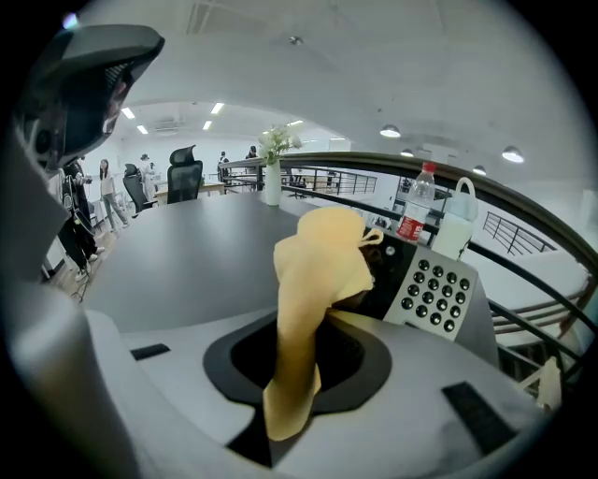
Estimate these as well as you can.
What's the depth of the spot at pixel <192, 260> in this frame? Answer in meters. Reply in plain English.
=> I'd say 0.242 m.
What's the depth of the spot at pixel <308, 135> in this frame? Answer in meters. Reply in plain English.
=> I'd say 5.522 m.
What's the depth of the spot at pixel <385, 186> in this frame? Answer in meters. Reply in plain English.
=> I'd say 6.205 m.
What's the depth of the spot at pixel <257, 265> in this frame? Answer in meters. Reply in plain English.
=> I'd say 0.252 m.
